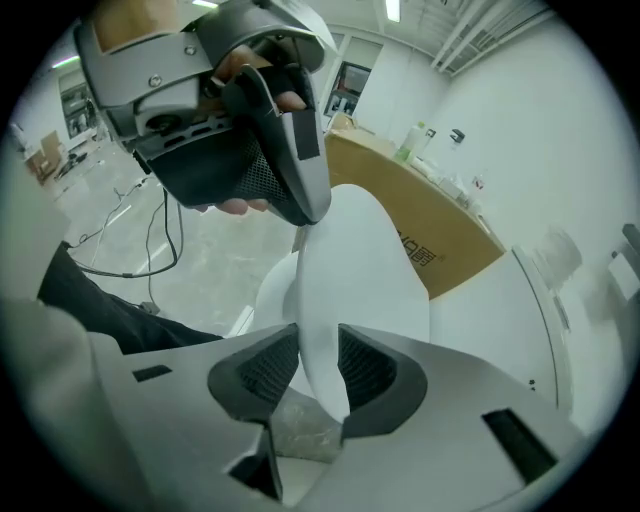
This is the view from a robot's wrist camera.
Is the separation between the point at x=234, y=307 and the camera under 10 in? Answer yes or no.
no
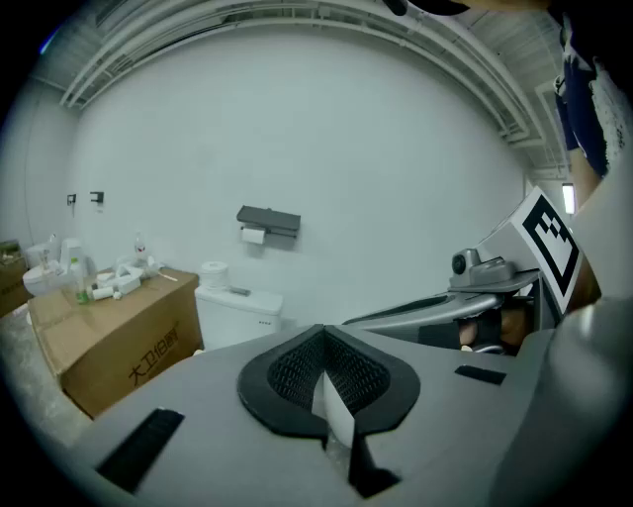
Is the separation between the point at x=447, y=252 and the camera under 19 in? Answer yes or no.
no
